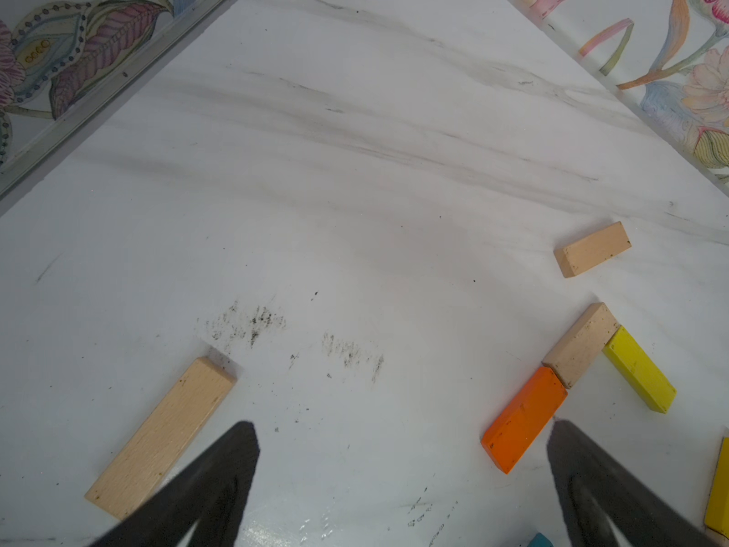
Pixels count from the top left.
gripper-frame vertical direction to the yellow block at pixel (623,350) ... down
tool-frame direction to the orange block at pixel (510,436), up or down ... down
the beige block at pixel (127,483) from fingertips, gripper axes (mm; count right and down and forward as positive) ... -164, 102, 46
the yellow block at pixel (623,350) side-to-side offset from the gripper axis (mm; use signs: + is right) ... 216
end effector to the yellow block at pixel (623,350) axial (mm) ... 173
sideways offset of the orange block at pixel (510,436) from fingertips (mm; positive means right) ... 88
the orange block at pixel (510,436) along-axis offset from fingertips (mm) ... 106
